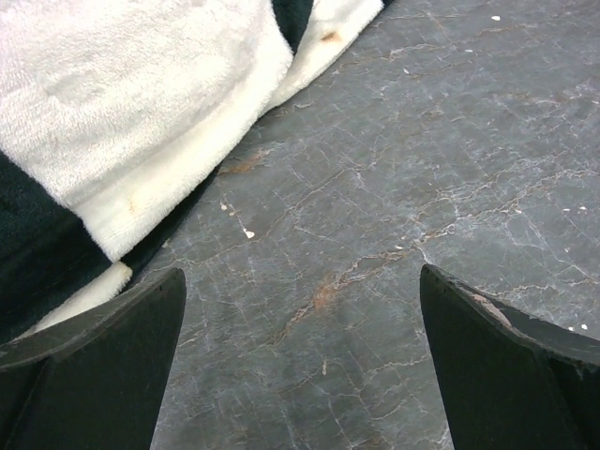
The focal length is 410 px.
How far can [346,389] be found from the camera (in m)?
0.19

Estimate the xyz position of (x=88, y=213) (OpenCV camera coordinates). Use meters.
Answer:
(-0.101, -0.006, 0.194)

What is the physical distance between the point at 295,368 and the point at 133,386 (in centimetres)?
10.3

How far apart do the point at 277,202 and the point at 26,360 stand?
17.9 cm

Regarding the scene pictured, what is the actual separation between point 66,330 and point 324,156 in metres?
0.20

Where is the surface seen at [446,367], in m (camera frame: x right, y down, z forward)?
(0.044, 0.043, 0.120)

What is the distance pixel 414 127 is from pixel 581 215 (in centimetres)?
11.5

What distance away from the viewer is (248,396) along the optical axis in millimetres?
188

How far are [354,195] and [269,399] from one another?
12.4 cm

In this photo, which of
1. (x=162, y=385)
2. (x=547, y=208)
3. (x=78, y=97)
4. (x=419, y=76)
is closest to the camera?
(x=162, y=385)

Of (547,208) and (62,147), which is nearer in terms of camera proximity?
(62,147)

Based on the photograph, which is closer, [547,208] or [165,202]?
[165,202]

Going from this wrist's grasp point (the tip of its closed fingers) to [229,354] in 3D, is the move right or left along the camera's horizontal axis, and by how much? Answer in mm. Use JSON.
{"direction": "left", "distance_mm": 35}

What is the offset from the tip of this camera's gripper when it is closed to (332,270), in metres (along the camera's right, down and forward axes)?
(0.017, 0.006, 0.071)

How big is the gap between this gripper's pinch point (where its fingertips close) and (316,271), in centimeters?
7.1

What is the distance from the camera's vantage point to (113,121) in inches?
6.91

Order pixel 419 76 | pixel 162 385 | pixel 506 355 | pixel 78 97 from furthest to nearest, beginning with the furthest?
1. pixel 419 76
2. pixel 78 97
3. pixel 162 385
4. pixel 506 355

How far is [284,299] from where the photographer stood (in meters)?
0.21

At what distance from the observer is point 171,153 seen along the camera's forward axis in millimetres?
211

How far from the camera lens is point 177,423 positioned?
7.17 inches

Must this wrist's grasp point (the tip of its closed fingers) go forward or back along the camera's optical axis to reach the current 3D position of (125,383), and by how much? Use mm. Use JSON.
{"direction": "back", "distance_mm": 50}

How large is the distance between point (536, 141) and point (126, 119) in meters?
0.25

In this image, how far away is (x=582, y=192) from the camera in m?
0.25

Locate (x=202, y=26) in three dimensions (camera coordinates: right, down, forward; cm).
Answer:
(-4.5, -9.3, 19.0)

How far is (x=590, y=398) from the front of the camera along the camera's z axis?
0.06 metres

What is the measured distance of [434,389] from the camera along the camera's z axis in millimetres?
188

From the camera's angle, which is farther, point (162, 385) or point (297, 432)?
point (297, 432)
